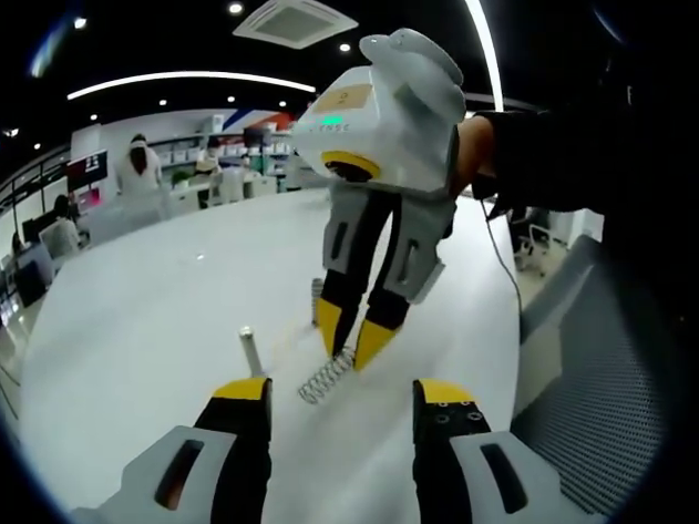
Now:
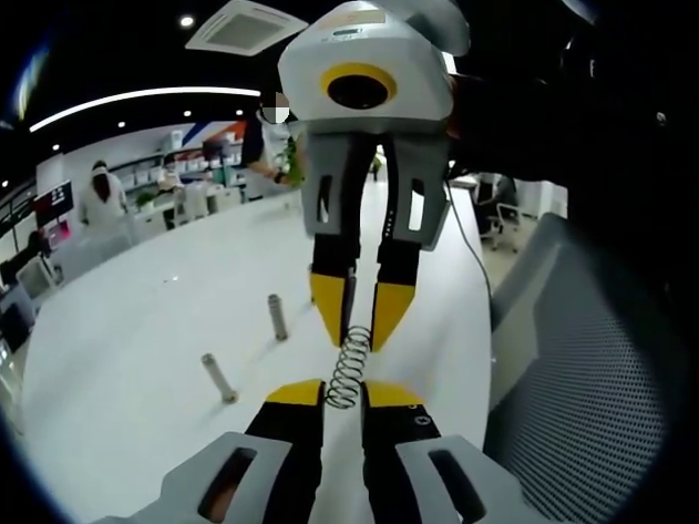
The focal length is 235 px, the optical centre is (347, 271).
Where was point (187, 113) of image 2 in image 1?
[231, 99]
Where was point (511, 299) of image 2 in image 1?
[538, 318]
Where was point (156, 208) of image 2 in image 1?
[191, 187]
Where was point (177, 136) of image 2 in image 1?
[218, 120]
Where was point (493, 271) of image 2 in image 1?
[522, 290]
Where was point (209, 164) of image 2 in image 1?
[248, 151]
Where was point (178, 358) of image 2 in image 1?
[206, 331]
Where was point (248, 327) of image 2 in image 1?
[283, 309]
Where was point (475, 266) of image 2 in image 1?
[507, 280]
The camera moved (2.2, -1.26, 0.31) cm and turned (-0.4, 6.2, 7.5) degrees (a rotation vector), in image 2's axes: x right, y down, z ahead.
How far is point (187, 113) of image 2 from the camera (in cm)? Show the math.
Match in image 1: (231, 99)
Lens distortion: too large to triangulate
Depth ≈ 300.9 cm
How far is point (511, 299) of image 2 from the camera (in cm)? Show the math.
Match in image 1: (538, 318)
Lens distortion: too large to triangulate
Depth ≈ 28.8 cm
